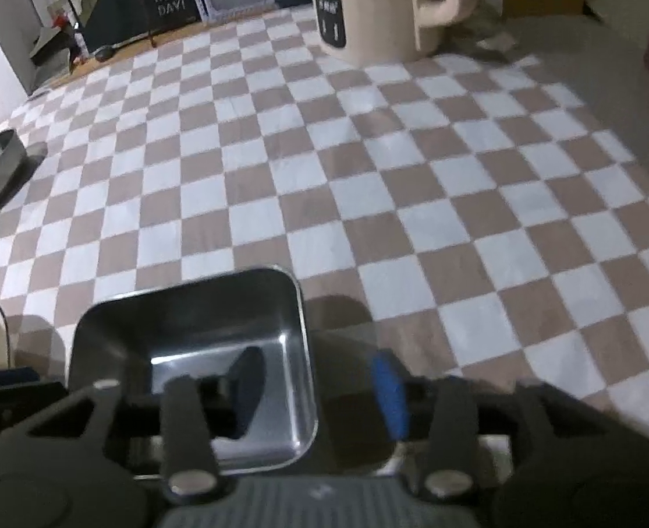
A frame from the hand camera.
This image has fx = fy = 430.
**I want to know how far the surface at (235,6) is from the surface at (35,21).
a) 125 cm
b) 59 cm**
a

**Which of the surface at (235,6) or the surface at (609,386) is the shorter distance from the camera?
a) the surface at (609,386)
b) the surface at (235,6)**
a

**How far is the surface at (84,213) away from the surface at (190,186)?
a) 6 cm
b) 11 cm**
b

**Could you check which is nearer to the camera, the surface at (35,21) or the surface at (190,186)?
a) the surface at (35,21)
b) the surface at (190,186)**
b

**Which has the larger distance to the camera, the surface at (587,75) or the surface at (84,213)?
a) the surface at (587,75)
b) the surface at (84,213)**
a

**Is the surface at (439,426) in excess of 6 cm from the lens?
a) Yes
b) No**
a

